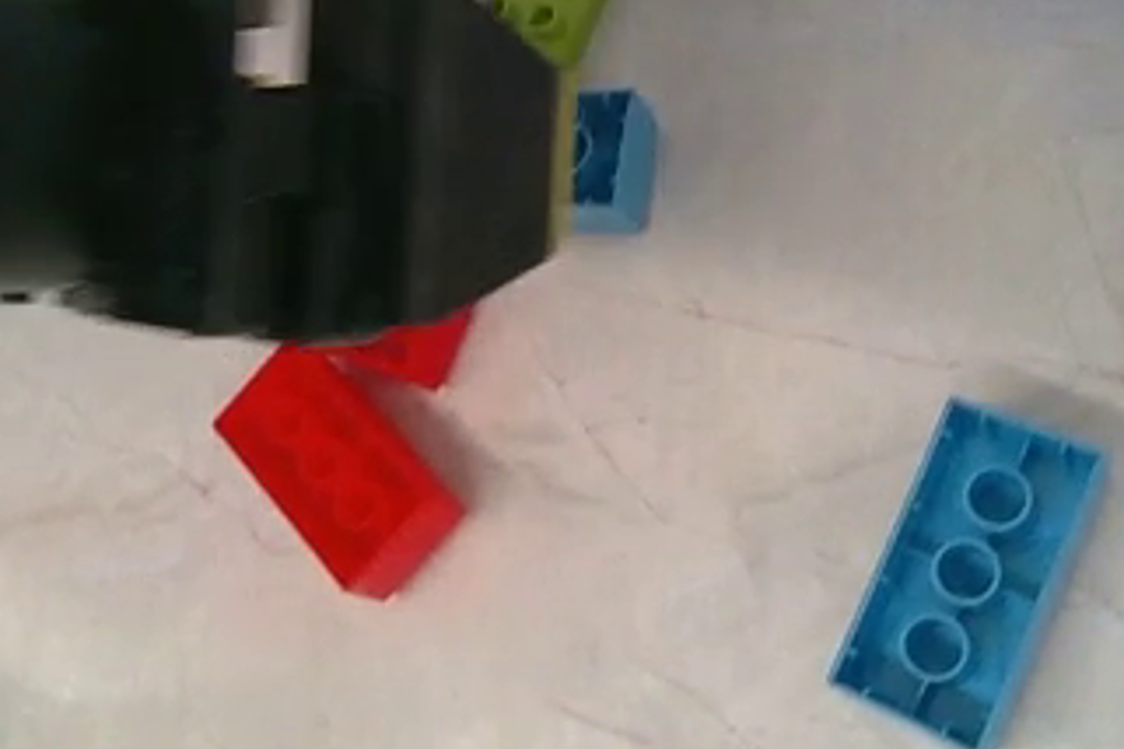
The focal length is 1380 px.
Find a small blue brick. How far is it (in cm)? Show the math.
Location: (971, 575)
Edge pixels: (910, 715), (1036, 430)
Apparent size = √((1036 - 910)² + (715 - 430)²) = 312 px
Real size ≈ 6.1 cm
Depth = focal length × real size / apparent size = 1380 × 6.1 / 312 = 27.0 cm
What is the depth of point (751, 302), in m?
0.332
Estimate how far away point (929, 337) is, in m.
0.310
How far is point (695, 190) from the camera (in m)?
0.348
